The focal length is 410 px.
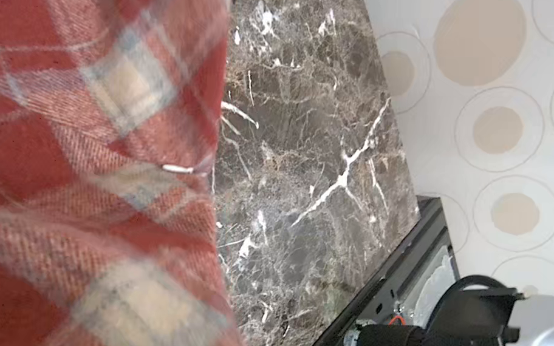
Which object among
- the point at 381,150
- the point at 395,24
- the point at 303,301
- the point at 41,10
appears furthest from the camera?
the point at 395,24

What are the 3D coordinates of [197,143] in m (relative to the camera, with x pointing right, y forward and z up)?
(-0.052, 0.271, 0.016)

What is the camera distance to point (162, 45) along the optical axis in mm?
242

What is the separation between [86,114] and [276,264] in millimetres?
188

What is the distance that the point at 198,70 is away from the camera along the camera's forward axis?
25.7cm

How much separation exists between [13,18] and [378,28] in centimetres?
51.3

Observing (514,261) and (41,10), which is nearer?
(41,10)

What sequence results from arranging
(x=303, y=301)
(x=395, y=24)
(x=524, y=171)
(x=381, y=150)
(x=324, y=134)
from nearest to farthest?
1. (x=303, y=301)
2. (x=324, y=134)
3. (x=381, y=150)
4. (x=524, y=171)
5. (x=395, y=24)

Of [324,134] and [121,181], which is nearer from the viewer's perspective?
[121,181]

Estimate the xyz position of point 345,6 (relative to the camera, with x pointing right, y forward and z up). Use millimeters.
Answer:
(77, 507, 172)

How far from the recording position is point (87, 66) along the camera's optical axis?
215mm

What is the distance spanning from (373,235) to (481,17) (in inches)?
11.52

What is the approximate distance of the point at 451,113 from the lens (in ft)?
1.96

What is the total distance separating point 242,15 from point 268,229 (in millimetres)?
169

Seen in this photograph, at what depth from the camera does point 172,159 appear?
0.826 feet

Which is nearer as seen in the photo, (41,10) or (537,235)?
(41,10)

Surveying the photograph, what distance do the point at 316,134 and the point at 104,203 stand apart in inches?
10.08

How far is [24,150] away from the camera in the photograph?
18.4cm

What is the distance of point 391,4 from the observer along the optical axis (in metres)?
0.60

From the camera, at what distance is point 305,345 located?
346 mm

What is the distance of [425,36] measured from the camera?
59.2 centimetres

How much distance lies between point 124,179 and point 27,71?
6.2 centimetres

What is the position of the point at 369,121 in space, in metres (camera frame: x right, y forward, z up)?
(0.108, 0.503, 0.052)
